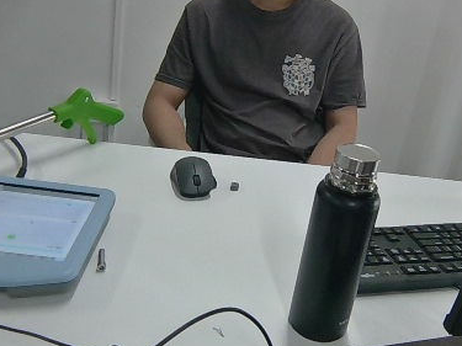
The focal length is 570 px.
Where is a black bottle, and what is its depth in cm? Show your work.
Pixel: (333, 243)
Opposite edges: (312, 340), (361, 144)
Size in the image = √((361 − 312)² + (340 − 144)²) = 202 px
Physical size ≈ 23.2 cm
Depth = focal length × physical size / size in the image = 570 × 23.2 / 202 = 65.5 cm
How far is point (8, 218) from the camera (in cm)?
71.6
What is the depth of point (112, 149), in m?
1.015
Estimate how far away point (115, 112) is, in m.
1.026
